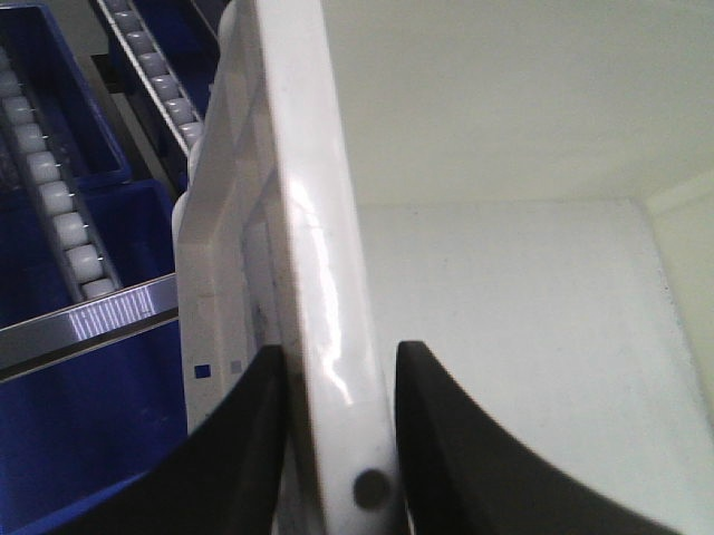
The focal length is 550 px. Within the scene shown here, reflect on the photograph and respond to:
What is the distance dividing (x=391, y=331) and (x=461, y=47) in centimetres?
17.7

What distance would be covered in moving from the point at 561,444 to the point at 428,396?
0.311 meters

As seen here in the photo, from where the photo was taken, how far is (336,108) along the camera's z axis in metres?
0.125

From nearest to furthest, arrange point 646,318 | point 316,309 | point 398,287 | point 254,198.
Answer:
1. point 316,309
2. point 254,198
3. point 398,287
4. point 646,318

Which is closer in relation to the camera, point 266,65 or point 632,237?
point 266,65

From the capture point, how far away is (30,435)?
0.798m

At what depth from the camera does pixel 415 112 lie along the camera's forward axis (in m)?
0.263

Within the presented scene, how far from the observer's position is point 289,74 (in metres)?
0.123

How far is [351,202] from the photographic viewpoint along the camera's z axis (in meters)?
0.112

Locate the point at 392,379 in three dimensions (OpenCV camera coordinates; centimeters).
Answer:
(2.6, 8.0, 32.3)

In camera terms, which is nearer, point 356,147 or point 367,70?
point 367,70

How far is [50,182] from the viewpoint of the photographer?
51.3 cm

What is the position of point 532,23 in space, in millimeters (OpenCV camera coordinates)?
(73, -87, 218)

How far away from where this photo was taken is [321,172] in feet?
0.379

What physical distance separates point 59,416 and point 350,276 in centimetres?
87.0

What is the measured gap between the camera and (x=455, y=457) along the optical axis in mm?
76

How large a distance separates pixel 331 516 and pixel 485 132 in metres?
0.245

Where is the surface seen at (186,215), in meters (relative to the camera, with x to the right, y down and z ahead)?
(-0.070, -0.012, 0.238)

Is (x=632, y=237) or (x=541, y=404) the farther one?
(x=632, y=237)

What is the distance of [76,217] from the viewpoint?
50.7 centimetres

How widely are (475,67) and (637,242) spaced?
0.909 feet

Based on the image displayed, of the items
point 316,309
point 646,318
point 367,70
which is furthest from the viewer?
point 646,318

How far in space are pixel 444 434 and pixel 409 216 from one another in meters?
0.290
